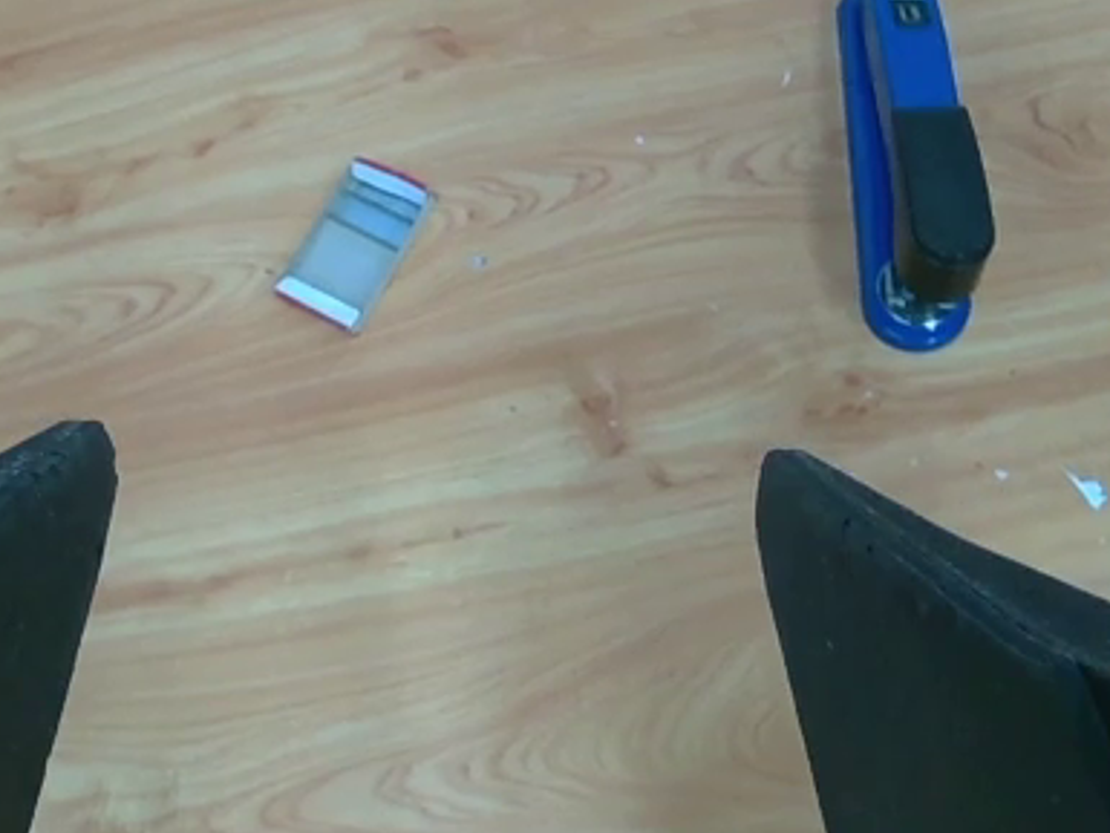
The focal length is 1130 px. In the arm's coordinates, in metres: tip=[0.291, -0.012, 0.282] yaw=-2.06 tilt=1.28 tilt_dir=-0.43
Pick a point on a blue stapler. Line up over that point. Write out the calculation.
Blue stapler: at (918, 171)
Spot straight below the gripper: (580, 668)
Offset right in the picture ≈ 0.120 m
Offset up in the picture ≈ 0.152 m
Picture right, in the arm's axes = (cos(yaw), sin(yaw)) = (cos(-2.06), sin(-2.06)) = (-0.470, -0.883)
Picture up, in the arm's axes = (-sin(yaw), cos(yaw)) = (0.883, -0.470)
Move = offset right × picture right + offset up × picture up = 0.120 × (-0.470, -0.883) + 0.152 × (0.883, -0.470) = (0.078, -0.177) m
Target = tip + move = (0.291, -0.012) + (0.078, -0.177) = (0.369, -0.189) m
Distance to move = √(0.078² + (-0.177)²) = 0.193 m
Lined up before the move (within 0.02 m)? 0.193 ≥ 0.02, so no
